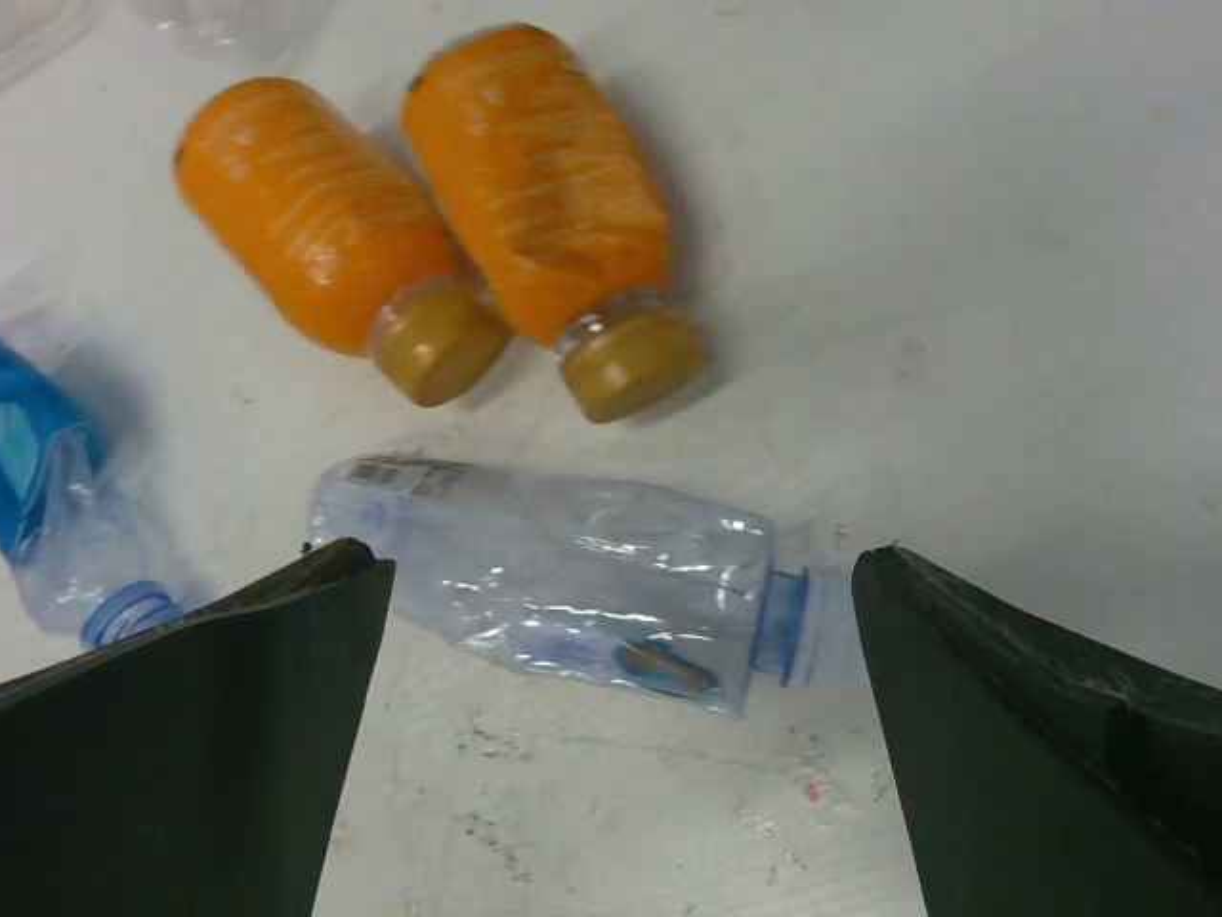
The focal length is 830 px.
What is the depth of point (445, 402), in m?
0.29
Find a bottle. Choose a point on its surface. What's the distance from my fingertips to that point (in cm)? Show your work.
Where the fingertips would meet: pixel (618, 559), depth ≈ 14.9 cm
Bottle: pixel (543, 186), depth ≈ 23.7 cm
Forward = object depth − fingertip depth = 23.7 − 14.9 = 8.8 cm
Right of the fingertips ≈ -2.3 cm
Down from the fingertips ≈ -9.6 cm
Straight-line distance = √(forward² + right² + down²) = √(8.8² + (-2.3)² + (-9.6)²) = 13.2 cm
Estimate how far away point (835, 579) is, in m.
0.24
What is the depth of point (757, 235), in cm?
26.6
